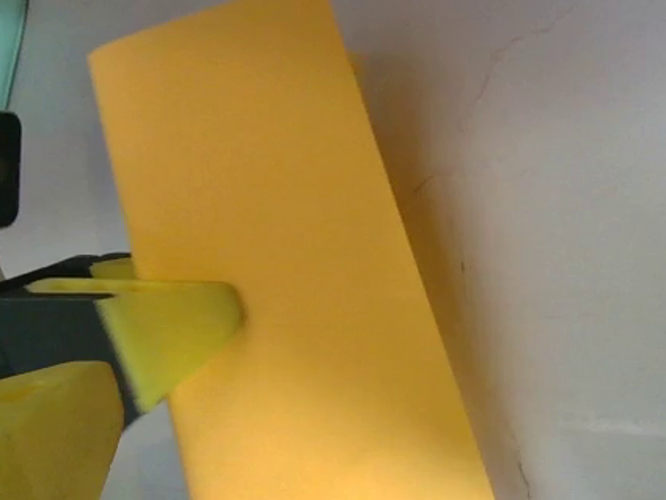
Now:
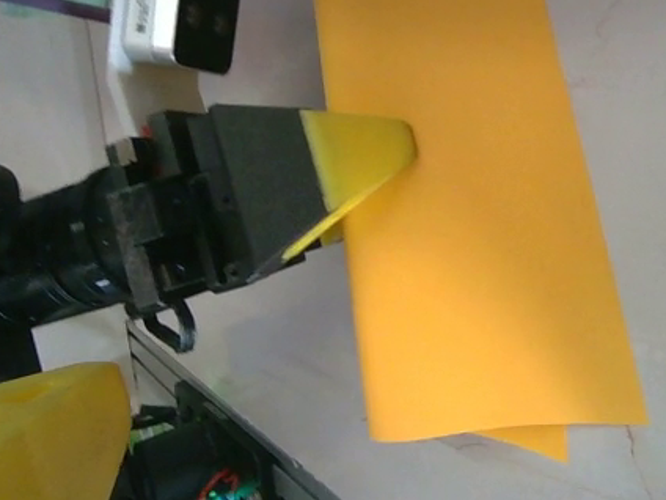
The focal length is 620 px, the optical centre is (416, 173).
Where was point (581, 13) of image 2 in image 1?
[446, 114]
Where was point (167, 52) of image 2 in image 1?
moved
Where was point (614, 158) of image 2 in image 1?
[484, 231]
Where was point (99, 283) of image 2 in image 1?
hidden
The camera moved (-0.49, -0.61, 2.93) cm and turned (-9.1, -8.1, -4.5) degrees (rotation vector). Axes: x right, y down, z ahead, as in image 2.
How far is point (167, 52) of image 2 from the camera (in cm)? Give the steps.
Match in image 1: it moved, so can't triangulate
Estimated depth ≈ 22.8 cm
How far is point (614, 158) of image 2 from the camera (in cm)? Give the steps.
Match in image 1: (484, 231)
Lens distortion: small
Corrected for the turn = (484, 231) rotated by (9.1, 8.1, 4.5) degrees = (573, 141)
Parallax in x = 573 − 614 = -41 px
Pixels from centre = 573 − 416 = 157 px
Depth = (focal length × move right − pixels from centre × move ahead) / parallax = (620 × (-0.49) − 157 × 2.93) / (-41) = (-303.8 − 460.01) / (-41) = -763.81 / (-41) = 18.6 cm
